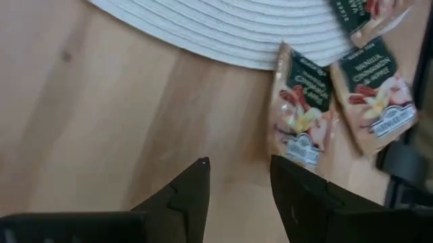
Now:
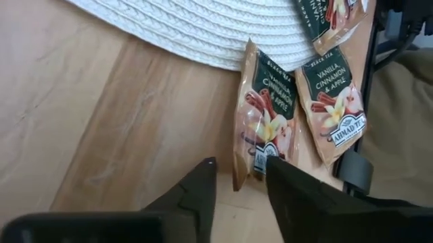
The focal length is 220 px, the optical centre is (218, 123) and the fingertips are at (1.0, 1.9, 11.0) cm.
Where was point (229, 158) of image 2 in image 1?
[263, 146]
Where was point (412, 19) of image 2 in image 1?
out of view
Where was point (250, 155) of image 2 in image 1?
[283, 144]
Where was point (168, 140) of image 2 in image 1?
[213, 130]
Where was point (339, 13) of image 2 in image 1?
[382, 1]
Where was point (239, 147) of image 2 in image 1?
[272, 137]
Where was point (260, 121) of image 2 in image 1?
[294, 114]
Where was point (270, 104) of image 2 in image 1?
[304, 99]
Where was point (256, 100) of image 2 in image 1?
[289, 95]
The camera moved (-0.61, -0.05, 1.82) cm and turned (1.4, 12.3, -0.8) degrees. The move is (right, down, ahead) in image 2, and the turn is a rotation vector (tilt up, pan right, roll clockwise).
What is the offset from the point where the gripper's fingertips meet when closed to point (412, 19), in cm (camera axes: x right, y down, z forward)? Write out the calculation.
Match in image 1: out of view, so can't triangulate
Estimated depth: about 19.1 cm
Right of the camera: about 17.1 cm
Down from the camera: about -9.2 cm
From the fingertips = (right, down, depth) - fingertips = (17.1, -9.2, 19.1) - (1.0, 1.9, 11.0) = (16.1, -11.1, 8.1) cm
Would the fingertips close on that exact spot? no
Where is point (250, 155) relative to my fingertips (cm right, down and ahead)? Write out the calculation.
Match in image 1: (283, 144)
Lens distortion: small
Without the rotation = (283, 144) rotated by (-1.4, -12.3, 0.8) degrees = (234, 149)
Disparity in x = 234 - 250 = -16 px
Pixels from centre = 234 - 218 = 16 px
Depth = (focal length * move right - pixels from centre * move ahead) / disparity = (220 * (-0.61) - 16 * 1.82) / (-16) = (-134.2 - 29.12) / (-16) = -163.32 / (-16) = 10.2 cm
Right of the camera = (x - centre x) * depth / focal length = (250 - 218) * 10.2 / 220 = 1.5 cm
Down from the camera = (y - centre y) * depth / focal length = (155 - 123) * 10.2 / 220 = 1.5 cm
From the fingertips = (right, down, depth) - fingertips = (1.5, 1.5, 10.2) - (1.0, 1.9, 11.0) = (0.5, -0.4, -0.8) cm
Would the fingertips close on that exact spot? yes
